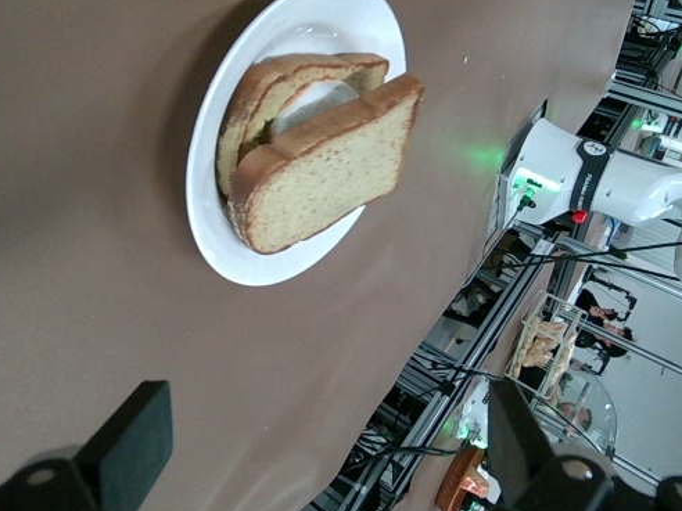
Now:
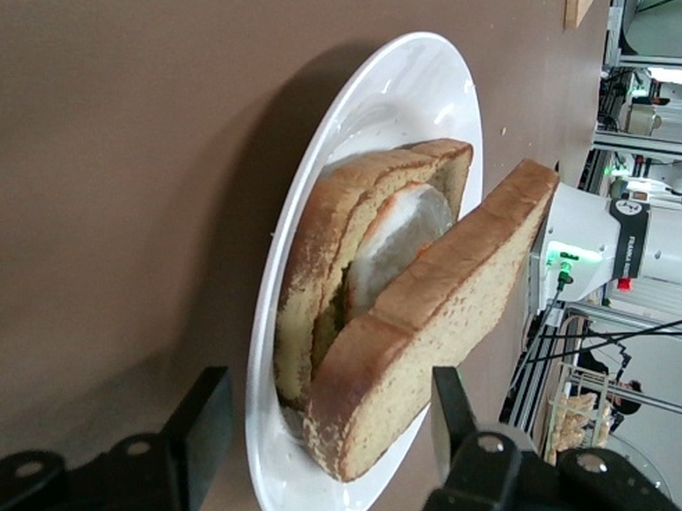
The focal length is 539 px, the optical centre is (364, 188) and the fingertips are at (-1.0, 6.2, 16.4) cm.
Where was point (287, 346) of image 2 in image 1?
[224, 159]
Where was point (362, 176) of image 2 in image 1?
[287, 66]
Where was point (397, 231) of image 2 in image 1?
[307, 106]
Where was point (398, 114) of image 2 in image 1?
[336, 32]
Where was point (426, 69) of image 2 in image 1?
[353, 3]
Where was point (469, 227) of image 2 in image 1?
[347, 108]
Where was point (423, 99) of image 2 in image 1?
[353, 22]
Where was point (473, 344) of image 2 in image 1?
[366, 197]
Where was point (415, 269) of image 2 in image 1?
[303, 125]
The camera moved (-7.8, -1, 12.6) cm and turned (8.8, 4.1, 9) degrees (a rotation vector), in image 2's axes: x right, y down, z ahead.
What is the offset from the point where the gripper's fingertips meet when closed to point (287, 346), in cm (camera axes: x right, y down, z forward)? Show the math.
In image 1: (224, 159)
Lens distortion: small
With the camera's turn undone = (224, 159) rotated by (-8.8, -4.1, -9) degrees = (185, 268)
Parallax in x = 185 - 287 = -102 px
Pixels from centre = 185 - 364 = -179 px
Depth = (focal length * move right - pixels from centre * move ahead) / parallax = (539 * (-7.8) - (-179) * 12.6) / (-102) = (-4204.2 - (-2255.4)) / (-102) = -1948.8 / (-102) = 19.1 cm
Right of the camera = (x - centre x) * depth / focal length = (287 - 364) * 19.1 / 539 = -2.7 cm
Down from the camera = (y - centre y) * depth / focal length = (346 - 188) * 19.1 / 539 = 5.6 cm
From the fingertips = (right, down, depth) - fingertips = (-2.7, 5.6, 19.1) - (-1.0, 6.2, 16.4) = (-1.7, -0.6, 2.7) cm
If I closed now, would that point be between the fingertips? no
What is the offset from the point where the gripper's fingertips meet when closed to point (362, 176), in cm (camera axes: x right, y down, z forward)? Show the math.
In image 1: (287, 66)
Lens distortion: small
With the camera's turn undone = (287, 66) rotated by (-8.8, -4.1, -9) degrees = (238, 166)
Parallax in x = 238 - 362 = -124 px
Pixels from centre = 238 - 364 = -126 px
Depth = (focal length * move right - pixels from centre * move ahead) / parallax = (539 * (-7.8) - (-126) * 12.6) / (-124) = (-4204.2 - (-1587.6)) / (-124) = -2616.6 / (-124) = 21.1 cm
Right of the camera = (x - centre x) * depth / focal length = (362 - 364) * 21.1 / 539 = -0.1 cm
Down from the camera = (y - centre y) * depth / focal length = (176 - 188) * 21.1 / 539 = -0.5 cm
From the fingertips = (right, down, depth) - fingertips = (-0.1, -0.5, 21.1) - (-1.0, 6.2, 16.4) = (0.9, -6.7, 4.7) cm
If I closed now, would that point be between the fingertips? no
